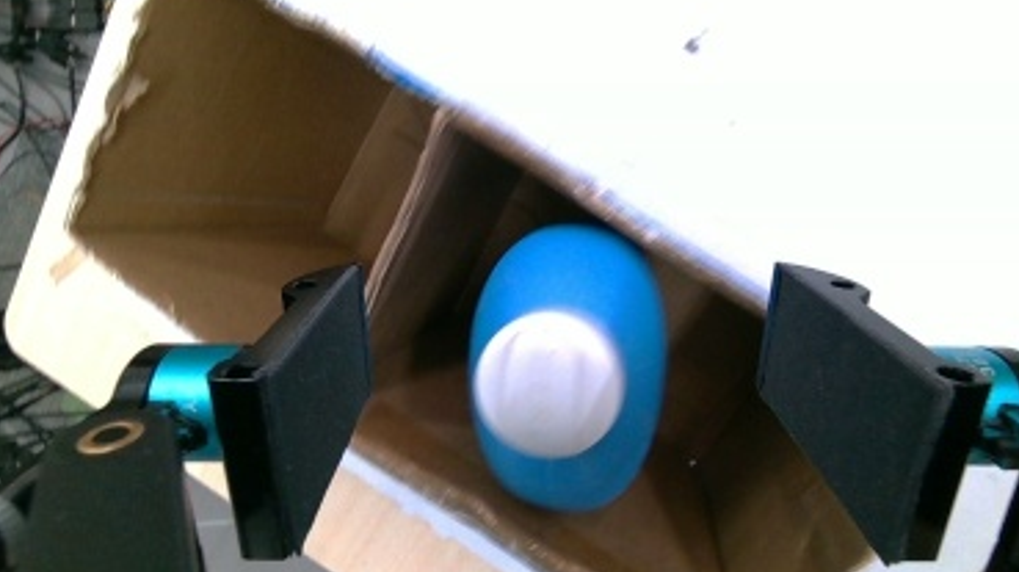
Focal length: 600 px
### What's the z-distance of the blue plastic bottle from the camera?
Around 12.7 centimeters.

### I'm about to grab the white cap. How wide is it?
Around 3.2 centimeters, I'd say.

### Longest side of the blue plastic bottle — how long?
Roughly 7.8 centimeters.

